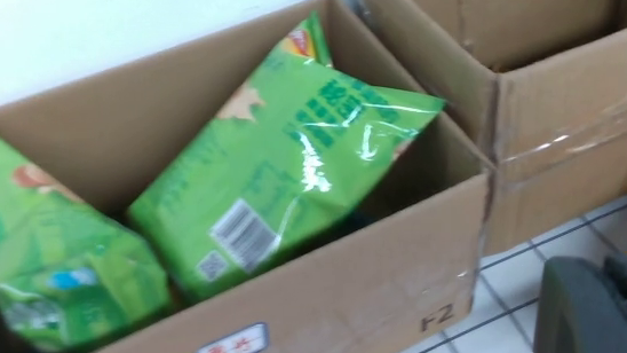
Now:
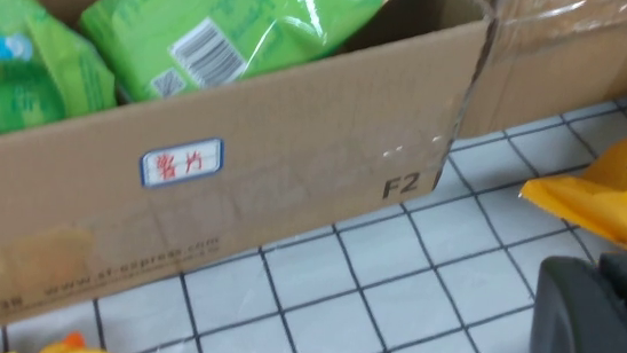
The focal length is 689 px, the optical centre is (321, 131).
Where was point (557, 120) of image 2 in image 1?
[579, 222]
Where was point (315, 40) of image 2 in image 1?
[336, 204]
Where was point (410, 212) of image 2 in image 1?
[450, 340]
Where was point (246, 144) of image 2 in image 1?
[287, 320]
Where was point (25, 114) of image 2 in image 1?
[93, 325]
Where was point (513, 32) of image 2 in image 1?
[515, 167]
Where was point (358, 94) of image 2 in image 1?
[381, 258]
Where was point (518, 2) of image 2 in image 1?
[515, 142]
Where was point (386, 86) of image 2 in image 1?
[405, 246]
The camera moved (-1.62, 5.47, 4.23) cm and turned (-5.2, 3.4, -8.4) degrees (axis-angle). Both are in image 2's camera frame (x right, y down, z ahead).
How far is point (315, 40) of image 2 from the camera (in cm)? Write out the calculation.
Match in image 1: (336, 204)
Lens distortion: small
Corrected for the turn = (336, 204) rotated by (5.2, -3.4, 8.4) degrees = (289, 140)
Shift in y = 140 − 40 = 100 px
Pixels from centre = 140 − 131 = 9 px
Depth = (focal length × move down − pixels from centre × move ahead) / shift = (689 × 5.47 − 9 × 4.23) / 100 = (3768.83 − 38.07) / 100 = 3730.76 / 100 = 37.3 cm
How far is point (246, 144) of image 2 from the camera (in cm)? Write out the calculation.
Match in image 1: (287, 320)
Lens distortion: small
Corrected for the turn = (287, 320) rotated by (5.2, -3.4, 8.4) degrees = (225, 246)
Shift in y = 246 − 144 = 102 px
Pixels from centre = 246 − 131 = 115 px
Depth = (focal length × move down − pixels from centre × move ahead) / shift = (689 × 5.47 − 115 × 4.23) / 102 = (3768.83 − 486.45) / 102 = 3282.38 / 102 = 32.2 cm
